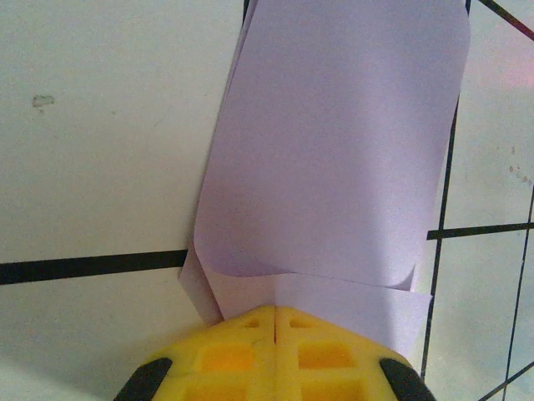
[INFO] the paper at column 314, row 215 left/right of gripper: Right.
[INFO] Own-frame vertical gripper shift toward the paper at column 314, row 215: Up.
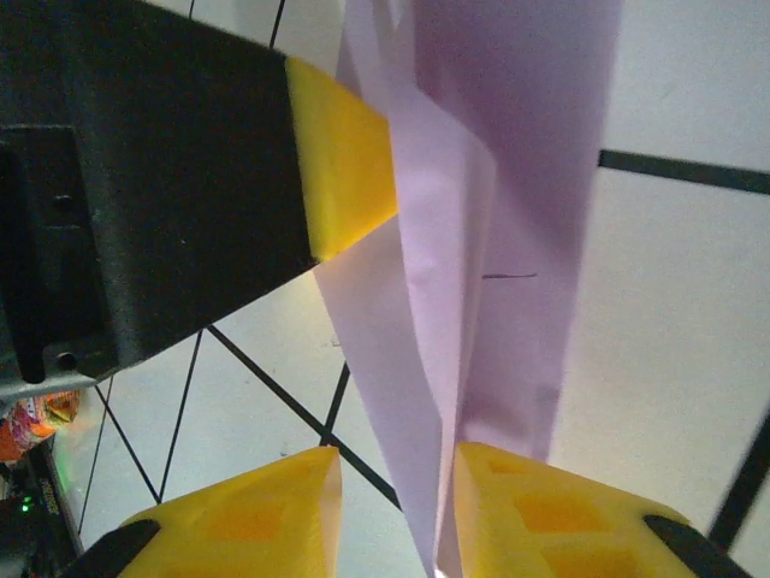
[INFO] the paper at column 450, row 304 left/right of gripper: Right.
[INFO] Own-frame vertical gripper shift toward the paper: Up.
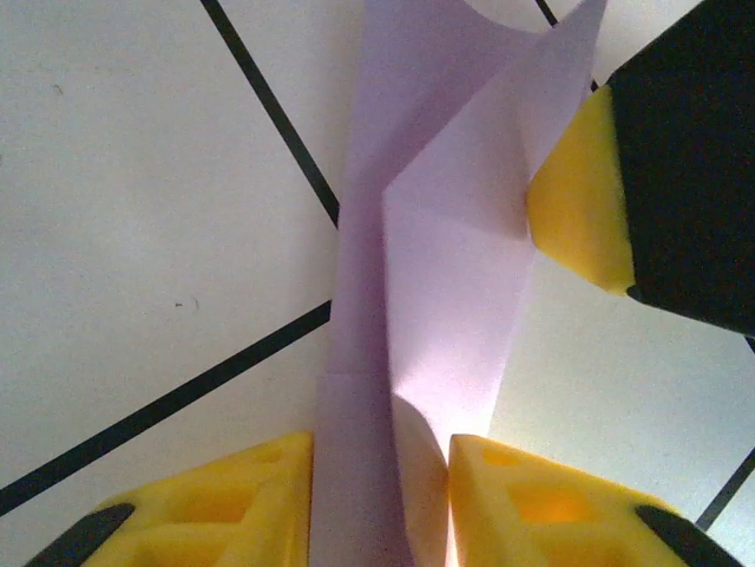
[INFO] the paper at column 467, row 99 left/right of gripper: Right.
[INFO] Own-frame vertical gripper shift toward the paper: Up.
